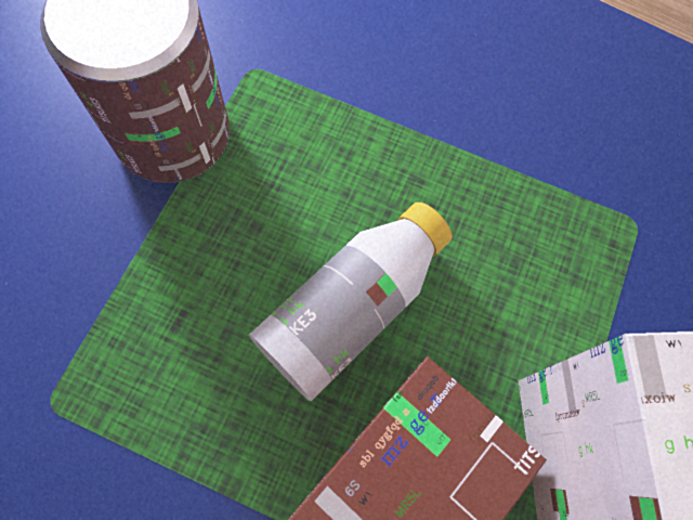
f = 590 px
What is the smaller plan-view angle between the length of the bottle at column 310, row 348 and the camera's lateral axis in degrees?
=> 45 deg
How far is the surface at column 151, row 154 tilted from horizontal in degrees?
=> 90 deg
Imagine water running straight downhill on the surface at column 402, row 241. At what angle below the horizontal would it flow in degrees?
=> 25 deg
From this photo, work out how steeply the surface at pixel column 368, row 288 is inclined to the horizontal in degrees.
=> 14 deg
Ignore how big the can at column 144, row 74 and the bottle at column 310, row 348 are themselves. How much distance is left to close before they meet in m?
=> 0.102 metres
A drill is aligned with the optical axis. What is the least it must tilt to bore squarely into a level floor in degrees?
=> 20 deg
